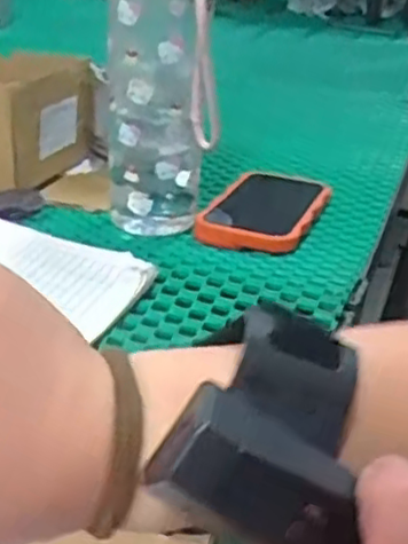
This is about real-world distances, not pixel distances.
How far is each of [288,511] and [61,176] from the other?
582mm

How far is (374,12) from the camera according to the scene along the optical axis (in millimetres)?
1568

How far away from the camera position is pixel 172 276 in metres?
0.536

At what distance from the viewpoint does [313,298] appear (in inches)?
20.46

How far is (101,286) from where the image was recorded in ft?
1.674

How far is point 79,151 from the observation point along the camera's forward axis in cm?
73.4

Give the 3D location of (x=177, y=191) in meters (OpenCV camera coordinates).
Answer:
(-0.024, -0.067, 0.663)

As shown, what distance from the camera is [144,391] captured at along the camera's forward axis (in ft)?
0.765

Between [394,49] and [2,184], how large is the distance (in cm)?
84.2

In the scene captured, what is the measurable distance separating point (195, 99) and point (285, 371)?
0.373 metres

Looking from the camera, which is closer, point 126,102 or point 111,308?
point 111,308

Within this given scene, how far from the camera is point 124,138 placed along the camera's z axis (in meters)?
0.583

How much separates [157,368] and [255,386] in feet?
0.123

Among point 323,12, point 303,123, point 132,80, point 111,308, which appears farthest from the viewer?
point 323,12

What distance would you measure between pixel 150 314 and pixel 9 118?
22.1cm

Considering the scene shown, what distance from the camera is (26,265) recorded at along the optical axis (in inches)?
21.33

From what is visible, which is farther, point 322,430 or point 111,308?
point 111,308

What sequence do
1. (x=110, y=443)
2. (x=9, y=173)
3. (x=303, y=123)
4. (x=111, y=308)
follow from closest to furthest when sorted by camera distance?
1. (x=110, y=443)
2. (x=111, y=308)
3. (x=9, y=173)
4. (x=303, y=123)

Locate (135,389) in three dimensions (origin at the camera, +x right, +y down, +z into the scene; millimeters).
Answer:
(-21, 36, 231)

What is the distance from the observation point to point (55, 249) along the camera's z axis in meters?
0.547

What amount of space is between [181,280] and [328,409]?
318 mm

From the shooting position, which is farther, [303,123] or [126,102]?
[303,123]

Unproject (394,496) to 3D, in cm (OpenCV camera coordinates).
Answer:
(4.4, 5.1, 17.5)
